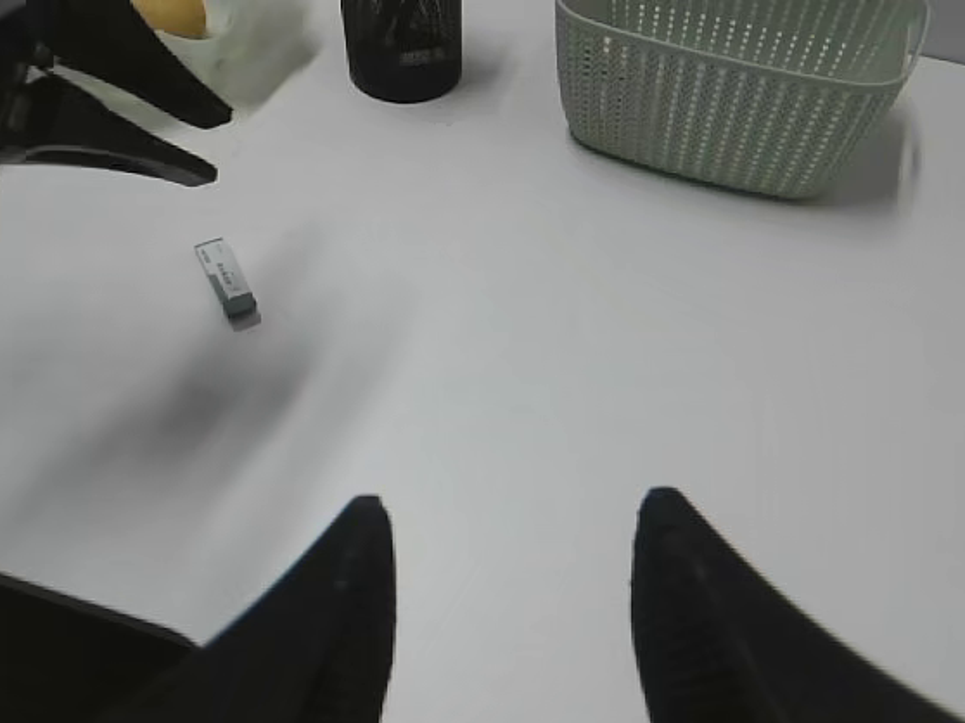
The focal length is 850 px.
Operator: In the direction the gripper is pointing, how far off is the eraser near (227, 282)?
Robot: 31.2 cm more.
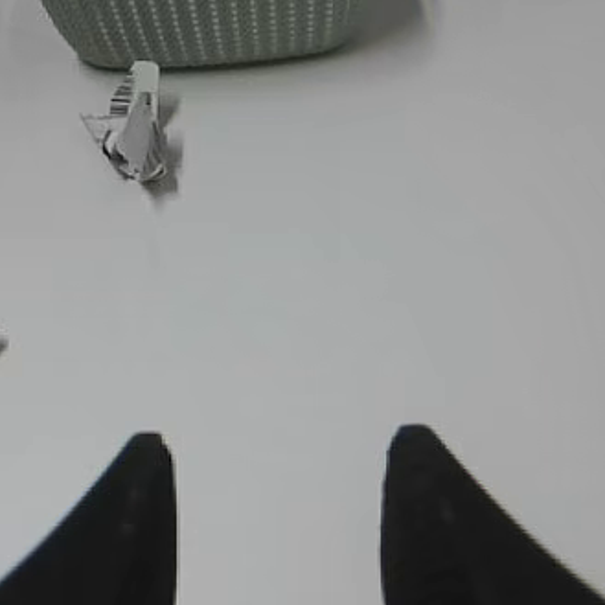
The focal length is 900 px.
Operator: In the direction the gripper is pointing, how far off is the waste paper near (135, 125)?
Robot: 35.0 cm more.
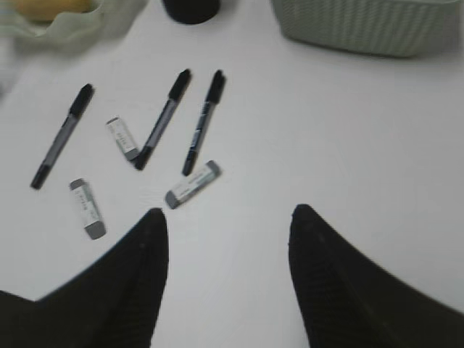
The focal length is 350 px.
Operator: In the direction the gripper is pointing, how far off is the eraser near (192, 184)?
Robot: 20.4 cm more.
